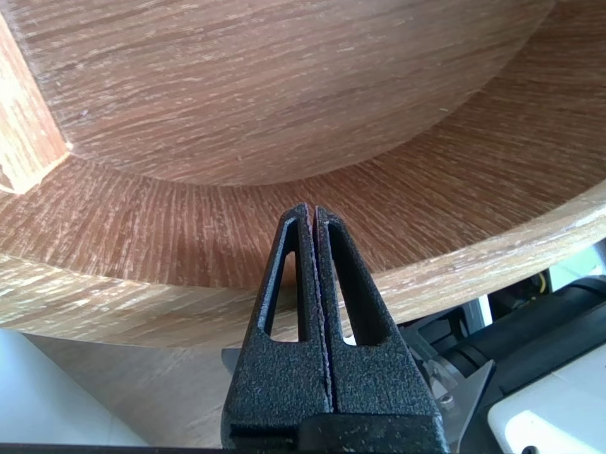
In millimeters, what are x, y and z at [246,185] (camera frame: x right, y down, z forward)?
(-30, -22, 212)

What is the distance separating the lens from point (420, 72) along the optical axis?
0.707ft

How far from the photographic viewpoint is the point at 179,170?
201 mm

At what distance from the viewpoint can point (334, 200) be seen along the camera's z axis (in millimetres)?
195

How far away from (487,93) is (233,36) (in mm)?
133

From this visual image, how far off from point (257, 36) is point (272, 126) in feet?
0.136

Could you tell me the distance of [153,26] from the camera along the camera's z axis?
0.172 m

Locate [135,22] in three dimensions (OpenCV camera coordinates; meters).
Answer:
(-0.071, -0.087, 0.170)

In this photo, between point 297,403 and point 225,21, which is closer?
point 297,403

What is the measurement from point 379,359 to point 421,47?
0.182 meters

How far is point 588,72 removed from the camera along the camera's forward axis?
7.22 inches

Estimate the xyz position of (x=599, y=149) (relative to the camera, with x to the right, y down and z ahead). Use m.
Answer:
(0.108, -0.028, 0.157)

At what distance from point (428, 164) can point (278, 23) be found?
0.096m

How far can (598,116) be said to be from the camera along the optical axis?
16.7 cm

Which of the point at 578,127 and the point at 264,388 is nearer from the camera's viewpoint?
the point at 264,388

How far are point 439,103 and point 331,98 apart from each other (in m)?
0.060

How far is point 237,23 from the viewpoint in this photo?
0.181 m

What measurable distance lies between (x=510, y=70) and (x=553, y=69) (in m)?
0.024

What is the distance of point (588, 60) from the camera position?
7.33 inches

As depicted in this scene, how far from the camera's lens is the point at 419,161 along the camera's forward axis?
0.208 m

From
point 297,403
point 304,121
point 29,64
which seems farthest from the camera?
point 304,121

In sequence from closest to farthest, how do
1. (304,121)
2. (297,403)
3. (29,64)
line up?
(297,403) → (29,64) → (304,121)

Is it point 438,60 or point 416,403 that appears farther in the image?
point 438,60
